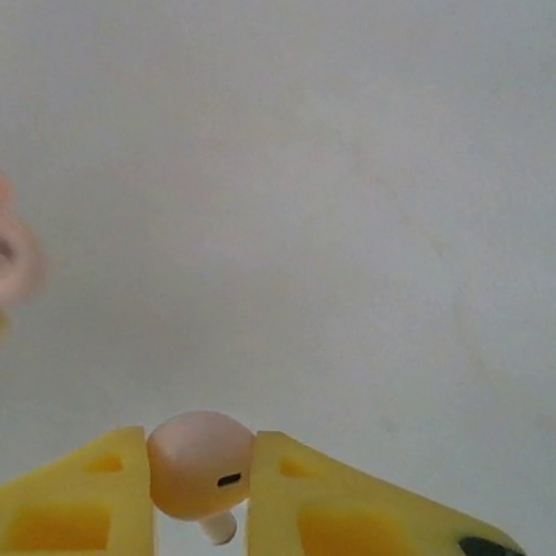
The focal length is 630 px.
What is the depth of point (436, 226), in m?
0.216
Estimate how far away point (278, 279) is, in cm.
24.4
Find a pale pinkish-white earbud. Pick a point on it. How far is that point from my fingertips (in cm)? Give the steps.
Where the fingertips would meet: at (204, 467), depth ≈ 9.4 cm
Pale pinkish-white earbud: at (196, 471), depth ≈ 8.4 cm
Ahead = object depth - fingertip depth = 8.4 - 9.4 = -1.0 cm
Right of the fingertips ≈ -0.1 cm
Down from the fingertips ≈ -0.3 cm
Distance = √(ahead² + right² + down²) = √((-1.0)² + (-0.1)² + (-0.3)²) = 1.0 cm
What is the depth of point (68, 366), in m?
0.293
